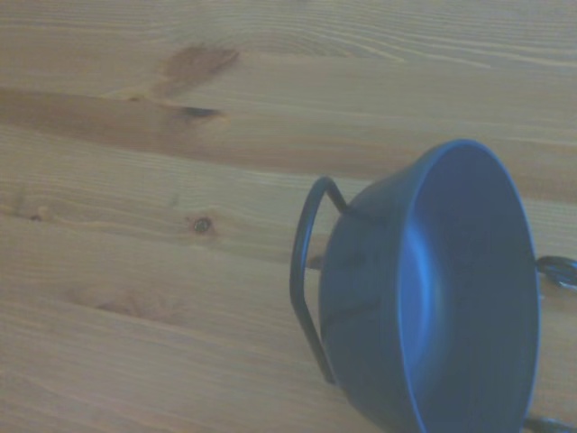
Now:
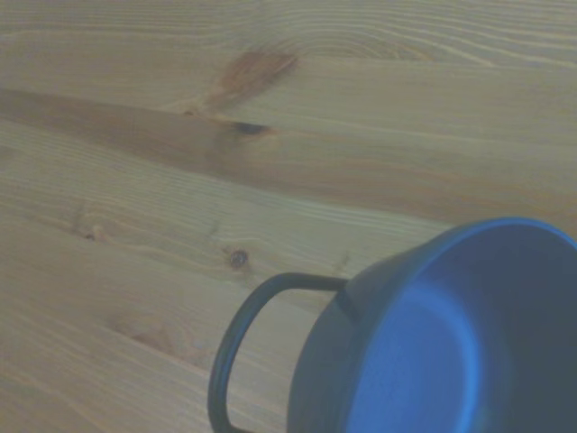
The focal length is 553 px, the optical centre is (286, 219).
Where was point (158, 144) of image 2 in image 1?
[103, 129]
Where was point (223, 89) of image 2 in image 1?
[168, 79]
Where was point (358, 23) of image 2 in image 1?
[291, 25]
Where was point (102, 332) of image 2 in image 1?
[61, 306]
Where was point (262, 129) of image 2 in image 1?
[212, 112]
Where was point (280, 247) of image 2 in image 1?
[242, 212]
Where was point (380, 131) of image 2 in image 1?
[320, 112]
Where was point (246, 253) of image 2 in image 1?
[210, 220]
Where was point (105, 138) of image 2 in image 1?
[42, 125]
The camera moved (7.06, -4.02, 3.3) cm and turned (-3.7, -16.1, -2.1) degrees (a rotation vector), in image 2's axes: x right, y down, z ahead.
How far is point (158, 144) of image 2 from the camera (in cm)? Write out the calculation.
Match in image 1: (103, 129)
Lens distortion: small
Corrected for the turn = (103, 129) rotated by (3.7, 16.1, 2.1) degrees = (267, 93)
Parallax in x = 267 - 158 = 109 px
Pixels from centre = 267 - 286 = -19 px
Depth = (focal length × move right - pixels from centre × move ahead) / parallax = (553 × 7.06 - (-19) × 3.3) / 109 = (3904.18 - (-62.7)) / 109 = 3966.88 / 109 = 36.4 cm
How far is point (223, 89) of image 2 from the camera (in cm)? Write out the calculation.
Match in image 1: (168, 79)
Lens distortion: small
Corrected for the turn = (168, 79) rotated by (3.7, 16.1, 2.1) degrees = (330, 42)
Parallax in x = 330 - 223 = 107 px
Pixels from centre = 330 - 286 = 44 px
Depth = (focal length × move right - pixels from centre × move ahead) / parallax = (553 × 7.06 - 44 × 3.3) / 107 = (3904.18 - 145.2) / 107 = 3758.98 / 107 = 35.1 cm
